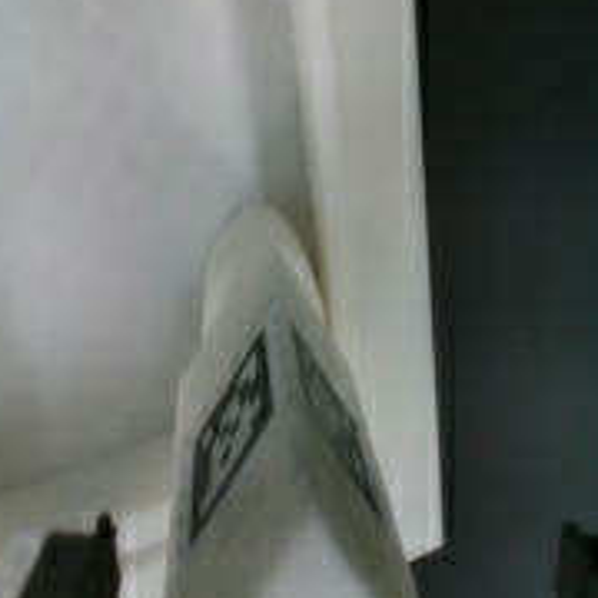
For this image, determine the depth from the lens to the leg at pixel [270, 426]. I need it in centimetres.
about 8.6 cm
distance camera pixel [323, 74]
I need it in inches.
about 5.2 in
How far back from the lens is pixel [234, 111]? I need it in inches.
about 6.1 in
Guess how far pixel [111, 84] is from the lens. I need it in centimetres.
about 14.9 cm
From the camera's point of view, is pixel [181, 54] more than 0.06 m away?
yes
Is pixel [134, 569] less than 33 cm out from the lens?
yes
